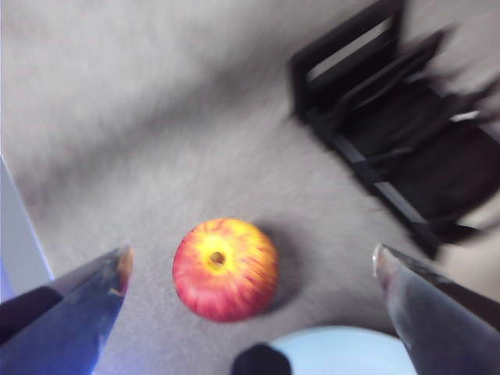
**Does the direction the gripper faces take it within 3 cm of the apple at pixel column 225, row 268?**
No.

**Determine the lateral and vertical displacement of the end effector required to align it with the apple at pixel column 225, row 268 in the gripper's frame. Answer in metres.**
Go 0.019 m left and 0.055 m down.

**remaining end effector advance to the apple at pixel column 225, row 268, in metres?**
Roughly 0.072 m ahead of the tips.

